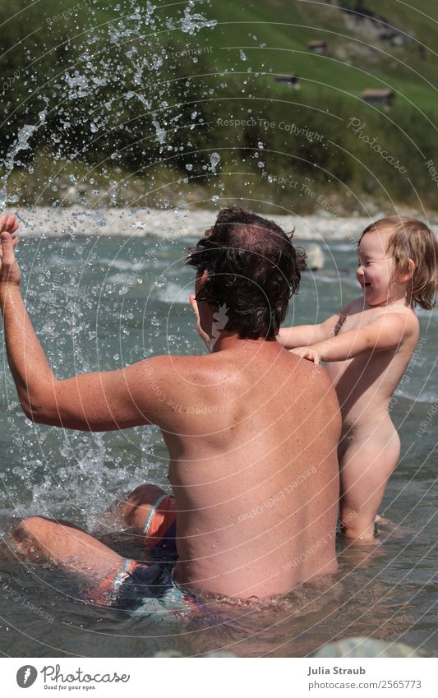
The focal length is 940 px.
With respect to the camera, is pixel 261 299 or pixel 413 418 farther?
pixel 413 418

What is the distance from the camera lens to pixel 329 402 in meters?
3.37

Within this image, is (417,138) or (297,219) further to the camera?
(417,138)

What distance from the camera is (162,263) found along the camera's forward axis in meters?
14.8

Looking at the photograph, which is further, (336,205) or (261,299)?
(336,205)

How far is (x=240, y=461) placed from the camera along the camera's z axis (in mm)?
3145

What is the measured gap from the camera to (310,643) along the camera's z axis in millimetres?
3381

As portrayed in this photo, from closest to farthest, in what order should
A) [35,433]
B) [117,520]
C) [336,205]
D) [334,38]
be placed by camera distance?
[117,520]
[35,433]
[336,205]
[334,38]

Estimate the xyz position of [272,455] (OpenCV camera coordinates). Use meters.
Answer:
(0.18, 0.36, 3.17)

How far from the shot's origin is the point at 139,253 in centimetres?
1666

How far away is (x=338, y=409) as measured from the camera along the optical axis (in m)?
3.42

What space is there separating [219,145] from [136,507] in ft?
60.6

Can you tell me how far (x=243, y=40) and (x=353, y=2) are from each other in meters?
24.7

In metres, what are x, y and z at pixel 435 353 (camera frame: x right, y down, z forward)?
(2.12, 0.05, 9.16)

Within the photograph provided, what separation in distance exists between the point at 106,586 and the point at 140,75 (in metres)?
13.1

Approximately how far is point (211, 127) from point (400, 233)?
1576cm

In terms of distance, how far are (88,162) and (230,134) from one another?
3.88 m

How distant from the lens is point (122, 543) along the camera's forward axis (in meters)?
4.20

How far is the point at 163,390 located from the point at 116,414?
8.5 inches

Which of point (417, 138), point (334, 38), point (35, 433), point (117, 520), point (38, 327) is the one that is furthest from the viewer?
point (334, 38)

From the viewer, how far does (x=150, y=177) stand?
24.2 meters

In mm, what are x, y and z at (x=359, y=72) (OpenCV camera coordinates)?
(7621, -14975, 50750)

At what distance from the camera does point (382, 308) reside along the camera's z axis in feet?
14.5
